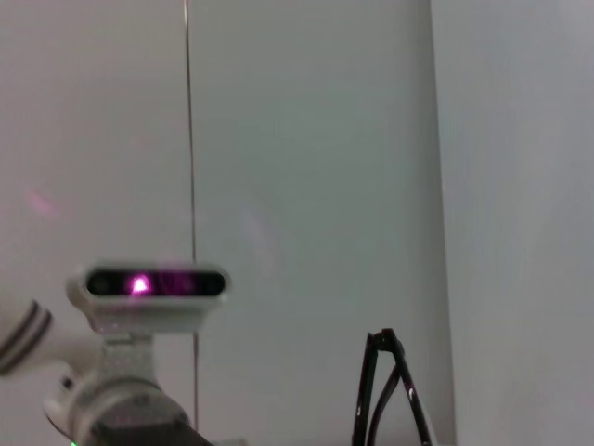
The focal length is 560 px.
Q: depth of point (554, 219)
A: about 26.7 inches
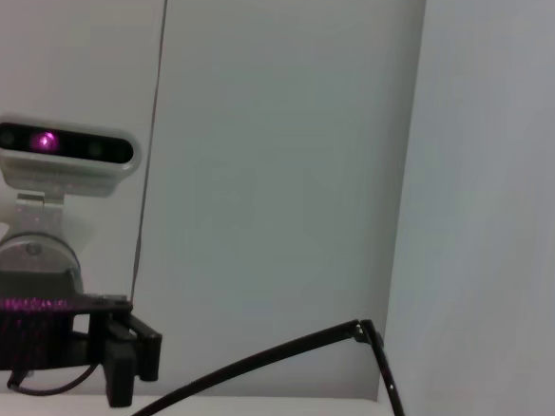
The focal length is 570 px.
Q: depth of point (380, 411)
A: about 35.1 inches
